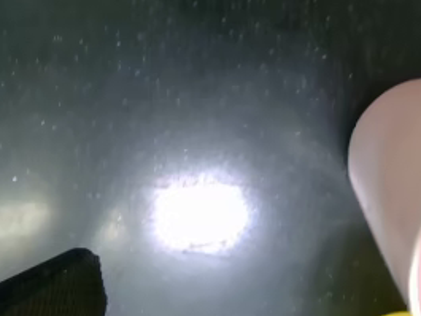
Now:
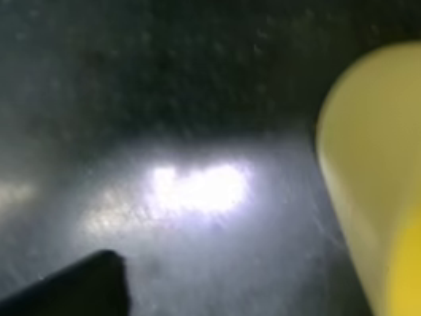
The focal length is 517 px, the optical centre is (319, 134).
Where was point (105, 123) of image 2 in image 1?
out of view
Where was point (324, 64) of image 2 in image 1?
out of view
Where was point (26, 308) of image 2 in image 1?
on the gripper
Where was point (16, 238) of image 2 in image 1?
out of view
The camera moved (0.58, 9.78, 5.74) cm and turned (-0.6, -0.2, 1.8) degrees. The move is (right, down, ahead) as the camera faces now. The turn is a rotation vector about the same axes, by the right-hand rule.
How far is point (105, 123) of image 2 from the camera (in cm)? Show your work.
In image 1: out of view, so can't triangulate
Depth by eye: about 13.8 cm
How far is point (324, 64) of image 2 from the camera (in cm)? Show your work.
In image 1: out of view, so can't triangulate
Depth by eye: about 15.3 cm
